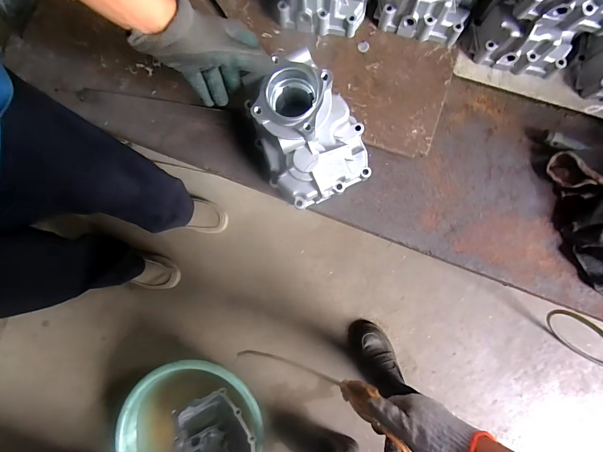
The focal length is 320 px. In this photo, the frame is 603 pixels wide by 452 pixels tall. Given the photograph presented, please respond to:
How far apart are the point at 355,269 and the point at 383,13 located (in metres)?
0.668

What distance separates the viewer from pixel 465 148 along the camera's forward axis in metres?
0.620

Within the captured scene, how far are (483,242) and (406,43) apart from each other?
41.5 centimetres

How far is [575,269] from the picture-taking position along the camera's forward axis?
22.95 inches

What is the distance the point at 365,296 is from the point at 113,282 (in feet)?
2.389

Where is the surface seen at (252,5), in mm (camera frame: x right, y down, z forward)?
(-99, -449, 657)

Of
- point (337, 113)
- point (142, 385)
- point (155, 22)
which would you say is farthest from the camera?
point (142, 385)

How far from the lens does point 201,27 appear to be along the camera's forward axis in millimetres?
342

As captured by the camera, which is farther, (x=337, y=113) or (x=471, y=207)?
(x=471, y=207)

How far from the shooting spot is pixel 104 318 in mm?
991

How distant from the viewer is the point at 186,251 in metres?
1.047

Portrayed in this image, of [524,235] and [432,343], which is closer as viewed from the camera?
[524,235]

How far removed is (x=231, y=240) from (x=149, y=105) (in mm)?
508

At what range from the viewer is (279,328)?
1029 mm

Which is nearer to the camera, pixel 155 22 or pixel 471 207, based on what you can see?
pixel 155 22

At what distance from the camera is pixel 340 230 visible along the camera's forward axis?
100.1 centimetres

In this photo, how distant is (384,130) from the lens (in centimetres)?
61.4

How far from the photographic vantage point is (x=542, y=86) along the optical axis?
0.610m

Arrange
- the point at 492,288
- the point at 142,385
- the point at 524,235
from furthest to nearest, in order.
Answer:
the point at 492,288
the point at 142,385
the point at 524,235

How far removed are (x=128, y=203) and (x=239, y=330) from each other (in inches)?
21.69

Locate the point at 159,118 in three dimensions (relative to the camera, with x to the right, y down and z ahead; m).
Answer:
(-0.285, -0.217, 0.647)

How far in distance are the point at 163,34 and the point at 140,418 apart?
100.1 cm

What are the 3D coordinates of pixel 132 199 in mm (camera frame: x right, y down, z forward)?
(-348, -55, 666)
